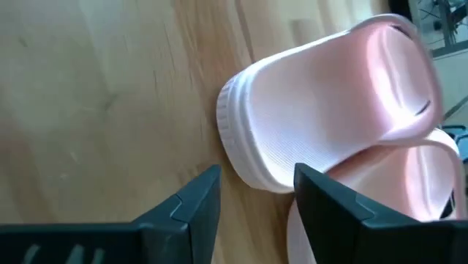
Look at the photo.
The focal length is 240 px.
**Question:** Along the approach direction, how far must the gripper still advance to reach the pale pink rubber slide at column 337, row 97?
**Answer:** The pale pink rubber slide at column 337, row 97: 76 millimetres.

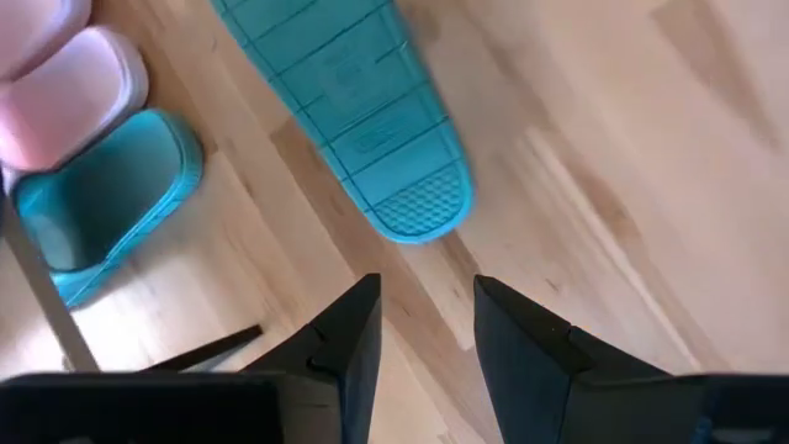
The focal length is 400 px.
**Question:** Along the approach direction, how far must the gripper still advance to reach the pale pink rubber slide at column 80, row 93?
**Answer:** The pale pink rubber slide at column 80, row 93: 264 millimetres.

